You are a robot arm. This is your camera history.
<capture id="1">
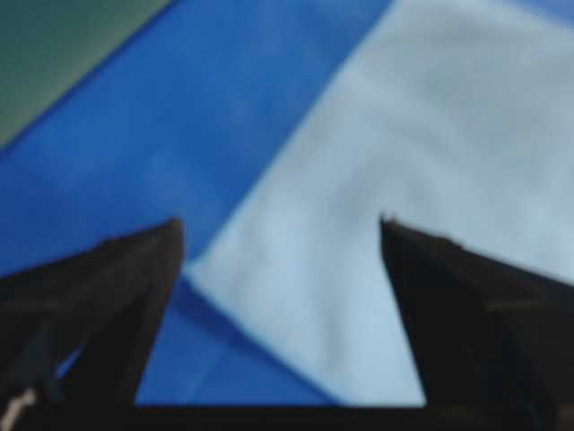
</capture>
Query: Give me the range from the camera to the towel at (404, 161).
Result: about 0.320 metres
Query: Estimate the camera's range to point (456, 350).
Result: about 0.130 metres
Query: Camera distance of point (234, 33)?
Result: about 0.370 metres
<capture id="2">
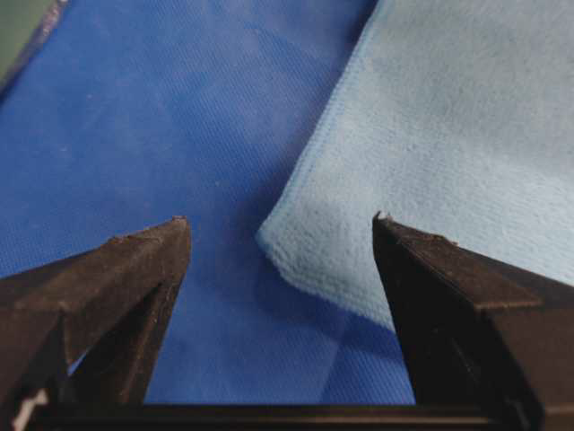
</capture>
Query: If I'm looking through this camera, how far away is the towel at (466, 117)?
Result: about 0.191 metres
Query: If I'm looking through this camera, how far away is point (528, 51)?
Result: about 0.197 metres
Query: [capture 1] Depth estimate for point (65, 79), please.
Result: about 0.340 metres
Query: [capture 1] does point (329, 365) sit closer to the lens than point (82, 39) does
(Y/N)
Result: Y
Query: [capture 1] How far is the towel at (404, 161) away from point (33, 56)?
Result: about 0.219 metres
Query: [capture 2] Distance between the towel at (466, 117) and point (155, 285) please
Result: about 0.118 metres
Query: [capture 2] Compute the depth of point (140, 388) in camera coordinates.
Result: about 0.128 metres
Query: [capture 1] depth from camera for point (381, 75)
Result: about 0.353 metres
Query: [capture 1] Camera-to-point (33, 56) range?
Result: about 0.324 metres
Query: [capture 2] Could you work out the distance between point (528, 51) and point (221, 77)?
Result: about 0.109 metres
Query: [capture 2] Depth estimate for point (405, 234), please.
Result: about 0.142 metres
